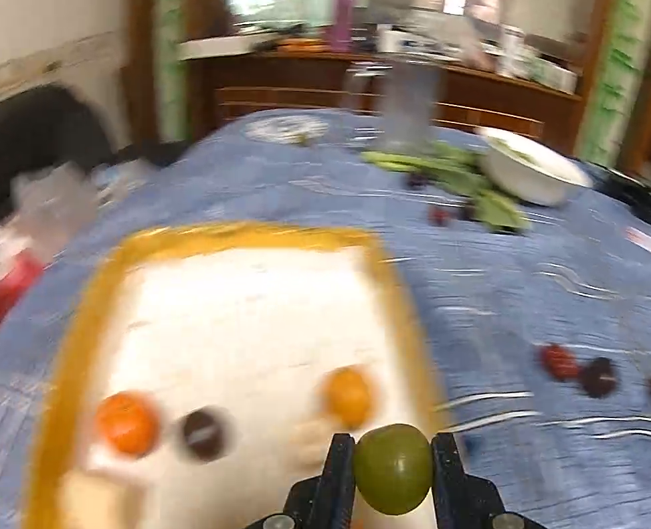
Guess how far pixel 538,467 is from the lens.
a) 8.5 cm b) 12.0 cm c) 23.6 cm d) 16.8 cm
d

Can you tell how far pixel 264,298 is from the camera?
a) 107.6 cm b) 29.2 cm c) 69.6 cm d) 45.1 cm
b

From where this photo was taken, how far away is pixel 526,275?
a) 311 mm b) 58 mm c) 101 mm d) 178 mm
a

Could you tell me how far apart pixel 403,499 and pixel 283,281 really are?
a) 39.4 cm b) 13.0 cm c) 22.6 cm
c

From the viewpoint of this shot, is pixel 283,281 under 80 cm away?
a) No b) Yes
b

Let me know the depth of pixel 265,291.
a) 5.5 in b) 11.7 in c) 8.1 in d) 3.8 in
b

